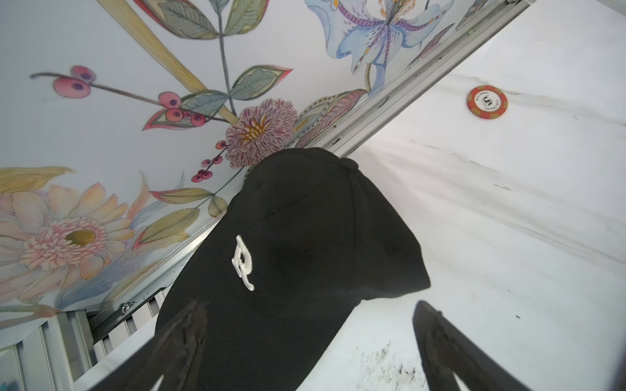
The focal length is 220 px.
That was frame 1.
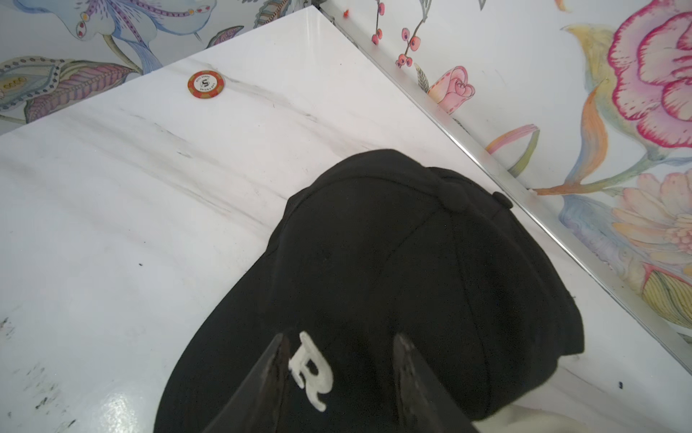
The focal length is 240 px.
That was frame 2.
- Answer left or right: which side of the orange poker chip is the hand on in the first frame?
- left
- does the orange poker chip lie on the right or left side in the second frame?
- left
